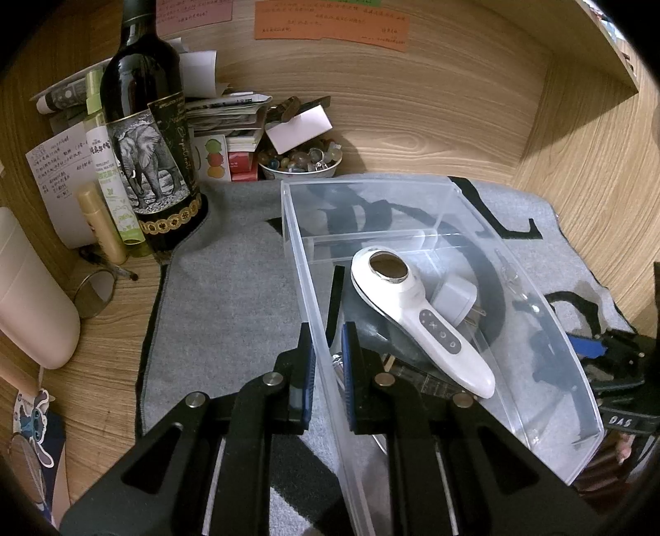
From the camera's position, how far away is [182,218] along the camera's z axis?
0.623ft

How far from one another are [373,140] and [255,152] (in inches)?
7.58

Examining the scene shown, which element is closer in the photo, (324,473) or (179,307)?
(324,473)

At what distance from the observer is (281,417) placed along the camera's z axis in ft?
0.210

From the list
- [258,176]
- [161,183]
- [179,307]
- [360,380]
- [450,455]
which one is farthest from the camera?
[258,176]

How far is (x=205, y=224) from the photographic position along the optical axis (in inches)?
8.35

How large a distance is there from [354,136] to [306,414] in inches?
14.73

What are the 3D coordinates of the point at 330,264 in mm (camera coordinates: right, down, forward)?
(0, -1, 226)

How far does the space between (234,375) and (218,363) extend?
1.6cm

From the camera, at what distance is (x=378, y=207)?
214 mm

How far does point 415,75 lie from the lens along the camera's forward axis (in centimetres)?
28.0

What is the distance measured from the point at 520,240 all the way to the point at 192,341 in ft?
1.377

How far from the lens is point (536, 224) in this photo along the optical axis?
0.334 meters

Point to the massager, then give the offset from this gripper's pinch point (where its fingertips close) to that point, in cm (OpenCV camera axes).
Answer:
[413,313], offset (5.9, -0.1, 4.0)

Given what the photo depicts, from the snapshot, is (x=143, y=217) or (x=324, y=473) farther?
(x=143, y=217)

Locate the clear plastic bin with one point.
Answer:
(413, 198)

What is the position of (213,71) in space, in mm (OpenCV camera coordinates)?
(-105, -174, 157)

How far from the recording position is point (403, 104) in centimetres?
31.7

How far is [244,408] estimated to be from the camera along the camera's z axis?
0.201 feet
